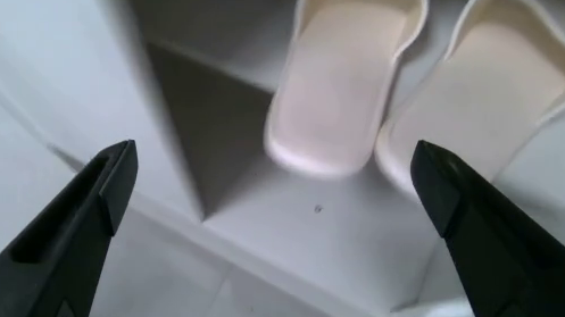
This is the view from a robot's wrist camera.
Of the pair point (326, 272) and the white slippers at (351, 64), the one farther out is point (326, 272).
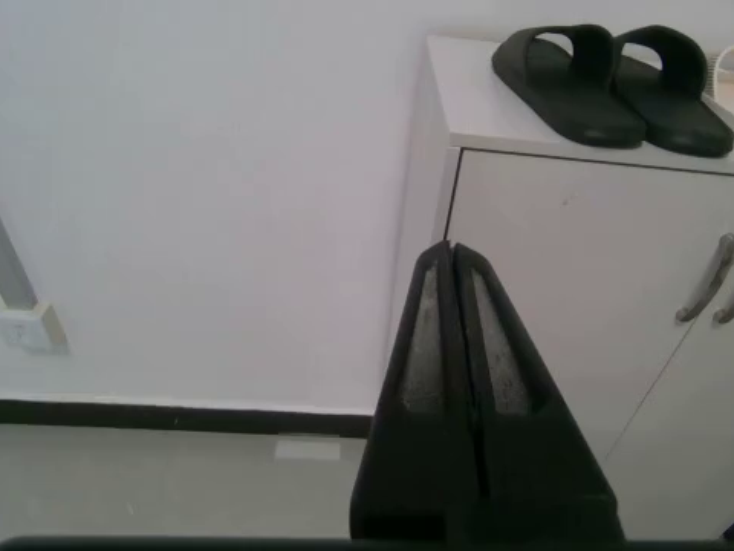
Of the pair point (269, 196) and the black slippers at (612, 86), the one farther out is point (269, 196).
